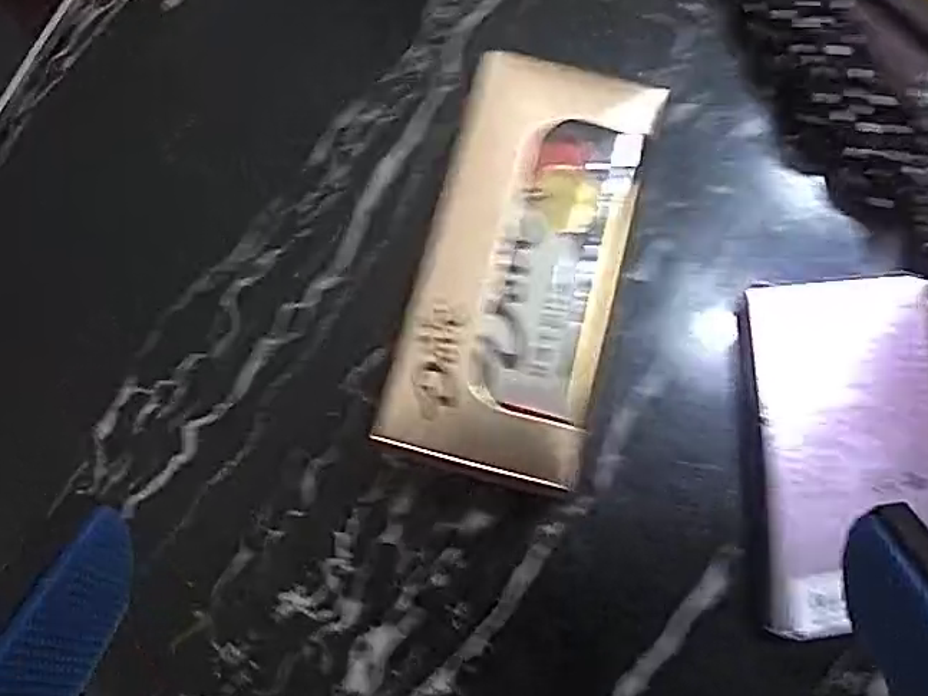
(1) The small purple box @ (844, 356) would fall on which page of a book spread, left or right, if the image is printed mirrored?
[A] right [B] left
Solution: [B]
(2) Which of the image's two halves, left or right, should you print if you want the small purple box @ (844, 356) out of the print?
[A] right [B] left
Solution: [B]
